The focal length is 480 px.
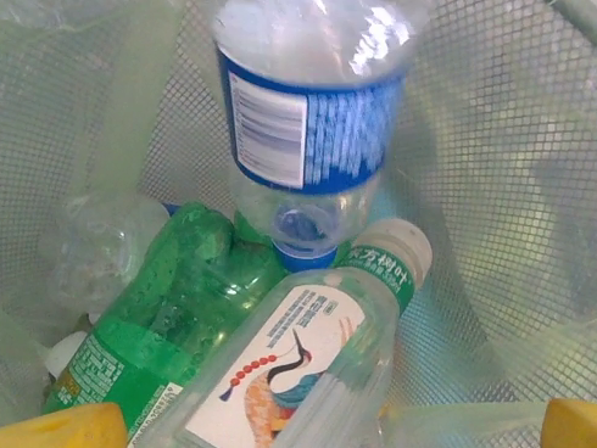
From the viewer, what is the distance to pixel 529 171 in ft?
0.613

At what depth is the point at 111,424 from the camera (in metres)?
0.089

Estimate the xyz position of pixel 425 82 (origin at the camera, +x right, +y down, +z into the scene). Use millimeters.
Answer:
(51, -57, 193)

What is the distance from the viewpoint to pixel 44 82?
0.181 metres

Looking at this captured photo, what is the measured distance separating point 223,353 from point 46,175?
4.60 inches

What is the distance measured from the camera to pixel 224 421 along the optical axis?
0.142 metres

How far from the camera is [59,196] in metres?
0.228

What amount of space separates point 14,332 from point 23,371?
2.2 cm

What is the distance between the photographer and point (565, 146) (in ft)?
0.555

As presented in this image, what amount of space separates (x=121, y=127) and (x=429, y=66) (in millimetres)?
133

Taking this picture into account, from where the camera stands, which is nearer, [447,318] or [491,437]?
[491,437]

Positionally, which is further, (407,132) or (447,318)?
(447,318)

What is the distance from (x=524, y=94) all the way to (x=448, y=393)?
0.471ft

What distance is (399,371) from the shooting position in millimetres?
266

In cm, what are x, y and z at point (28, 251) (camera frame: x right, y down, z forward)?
(-12.2, 1.3, 22.1)

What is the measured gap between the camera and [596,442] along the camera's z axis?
0.071 metres

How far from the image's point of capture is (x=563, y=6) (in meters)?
0.146

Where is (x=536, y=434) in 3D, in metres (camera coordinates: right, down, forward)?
(0.089, 0.078, 0.169)

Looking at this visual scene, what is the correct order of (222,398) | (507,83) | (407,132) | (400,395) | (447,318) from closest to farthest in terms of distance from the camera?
1. (222,398)
2. (507,83)
3. (407,132)
4. (447,318)
5. (400,395)

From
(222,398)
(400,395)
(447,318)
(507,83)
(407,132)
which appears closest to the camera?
(222,398)

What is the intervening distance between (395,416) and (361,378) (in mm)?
114
